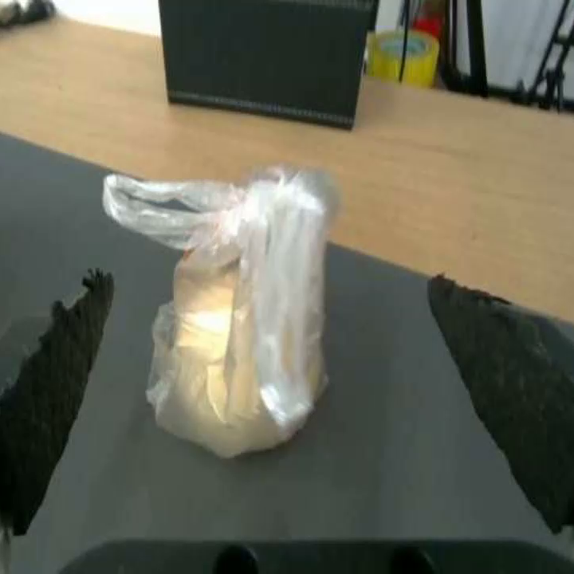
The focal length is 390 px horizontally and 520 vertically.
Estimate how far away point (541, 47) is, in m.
1.889
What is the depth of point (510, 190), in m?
0.301
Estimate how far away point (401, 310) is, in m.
0.227
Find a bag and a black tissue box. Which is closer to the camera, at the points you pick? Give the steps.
Bag: at (237, 371), depth: about 14.2 cm
Black tissue box: at (285, 58), depth: about 34.5 cm
Compare the depths: 14.2 < 34.5
Answer: bag
